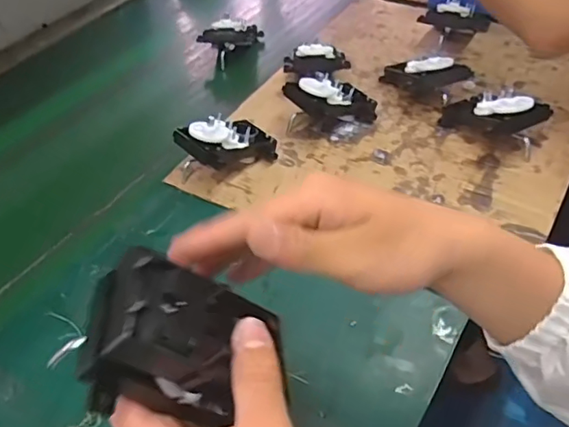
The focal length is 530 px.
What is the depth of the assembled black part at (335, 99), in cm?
61.2
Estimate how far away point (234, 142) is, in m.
0.556
